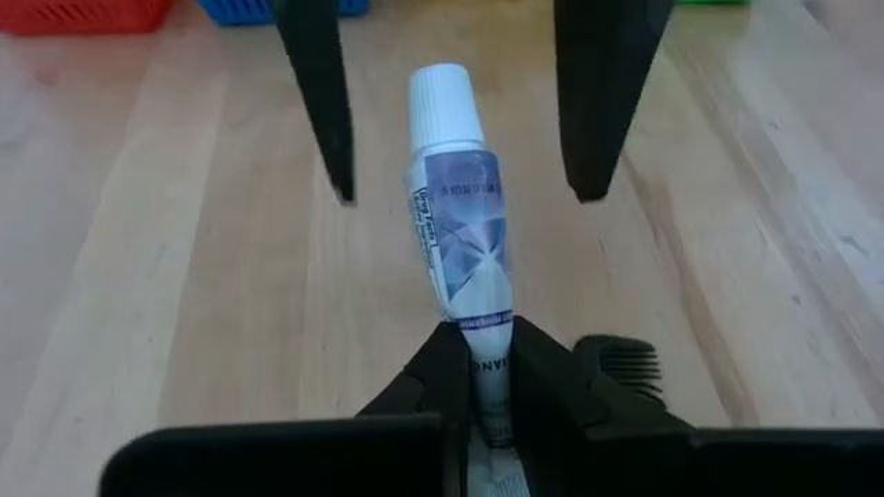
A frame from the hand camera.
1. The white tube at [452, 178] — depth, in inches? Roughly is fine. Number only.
4
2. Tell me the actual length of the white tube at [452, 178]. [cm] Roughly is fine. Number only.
8
